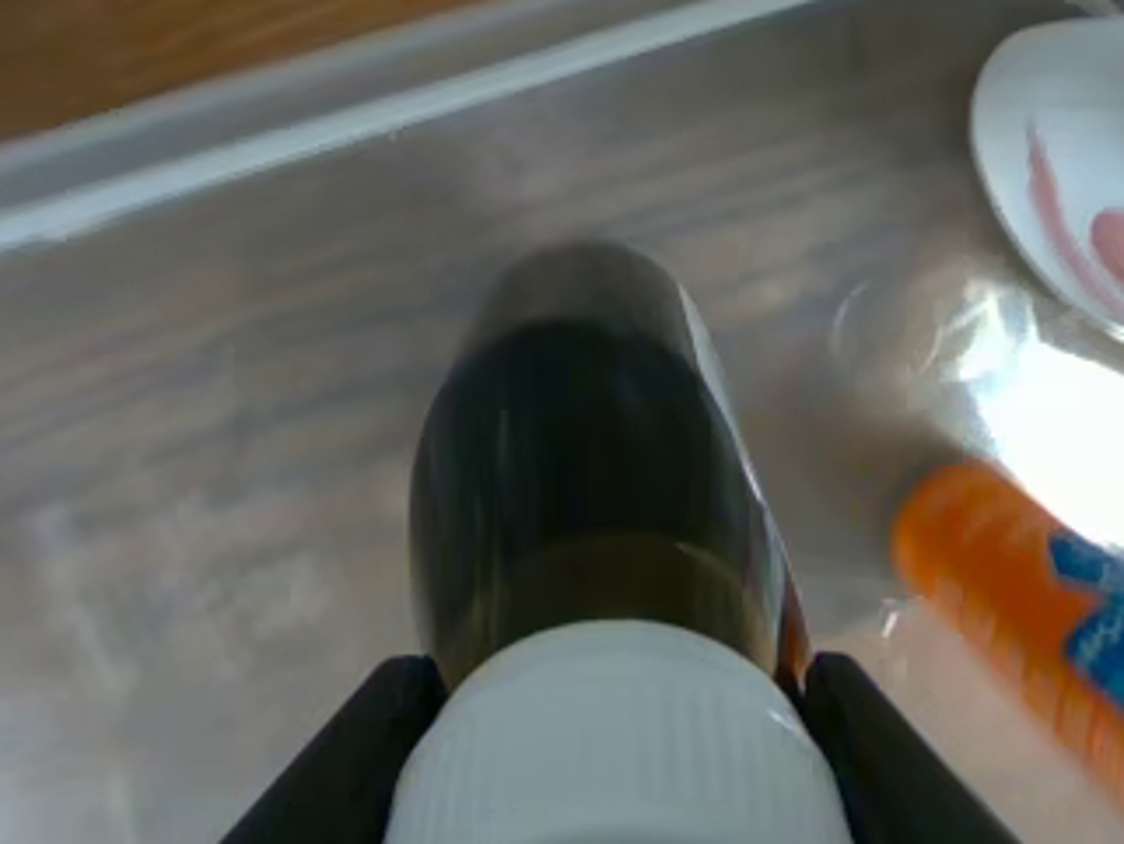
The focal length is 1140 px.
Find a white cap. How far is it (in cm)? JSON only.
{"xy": [614, 796], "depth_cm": 6.4}
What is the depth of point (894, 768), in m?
0.072
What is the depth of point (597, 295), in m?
0.188
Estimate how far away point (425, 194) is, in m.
0.180
